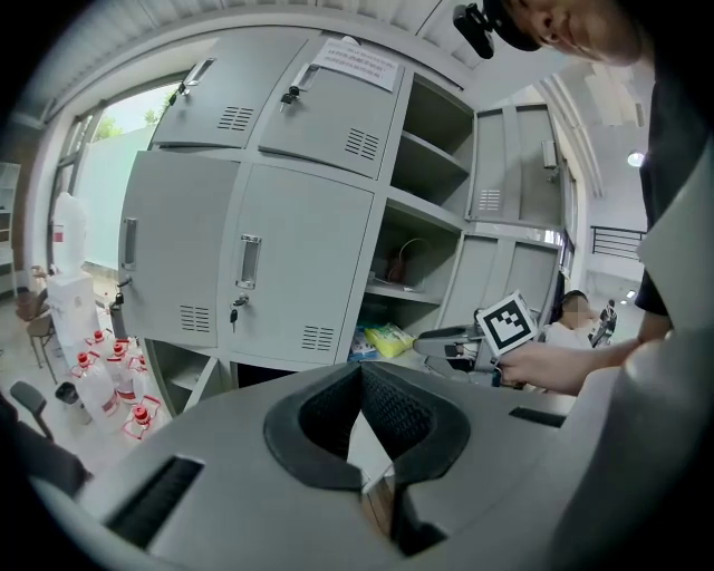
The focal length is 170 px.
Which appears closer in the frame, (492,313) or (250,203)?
(492,313)

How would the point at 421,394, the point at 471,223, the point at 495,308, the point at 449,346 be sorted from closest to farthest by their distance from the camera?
the point at 421,394 < the point at 495,308 < the point at 449,346 < the point at 471,223

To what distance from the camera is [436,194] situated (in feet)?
2.028

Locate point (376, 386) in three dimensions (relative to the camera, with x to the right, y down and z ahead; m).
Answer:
(0.010, 0.056, 0.083)

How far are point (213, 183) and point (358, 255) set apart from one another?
34.6 cm

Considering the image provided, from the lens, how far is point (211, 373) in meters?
0.284

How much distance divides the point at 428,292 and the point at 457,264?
0.189 meters

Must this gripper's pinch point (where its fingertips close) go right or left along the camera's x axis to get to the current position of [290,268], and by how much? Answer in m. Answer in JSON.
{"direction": "left", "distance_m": 0.147}

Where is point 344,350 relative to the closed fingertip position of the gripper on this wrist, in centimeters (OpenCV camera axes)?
(-4.3, 11.8, 29.3)

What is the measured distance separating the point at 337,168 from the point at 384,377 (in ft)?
1.231

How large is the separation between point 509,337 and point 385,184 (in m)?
0.367

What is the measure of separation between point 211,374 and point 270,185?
43.4cm

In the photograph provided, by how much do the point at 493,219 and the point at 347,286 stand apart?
0.418 metres

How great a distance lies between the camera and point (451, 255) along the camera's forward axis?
51.0 centimetres

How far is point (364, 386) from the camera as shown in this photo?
0.093m

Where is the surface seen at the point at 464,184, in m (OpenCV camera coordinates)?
(0.365, -0.337, 0.472)

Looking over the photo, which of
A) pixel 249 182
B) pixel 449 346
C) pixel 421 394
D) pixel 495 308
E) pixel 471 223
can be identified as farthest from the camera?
pixel 471 223

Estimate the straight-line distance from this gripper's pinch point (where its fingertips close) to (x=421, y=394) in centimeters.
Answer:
5.3

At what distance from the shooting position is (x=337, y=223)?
338 millimetres

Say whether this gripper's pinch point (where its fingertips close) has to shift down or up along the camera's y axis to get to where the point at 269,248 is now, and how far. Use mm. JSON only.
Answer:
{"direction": "up", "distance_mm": 123}

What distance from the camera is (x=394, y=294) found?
468mm

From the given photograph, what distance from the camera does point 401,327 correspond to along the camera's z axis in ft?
2.362

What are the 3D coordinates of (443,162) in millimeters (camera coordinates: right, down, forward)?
(278, -393, 445)

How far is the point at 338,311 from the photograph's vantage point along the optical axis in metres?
0.379

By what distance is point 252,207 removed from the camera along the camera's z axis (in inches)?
11.38

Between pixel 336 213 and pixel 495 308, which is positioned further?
pixel 336 213

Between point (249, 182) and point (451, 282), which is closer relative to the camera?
point (249, 182)
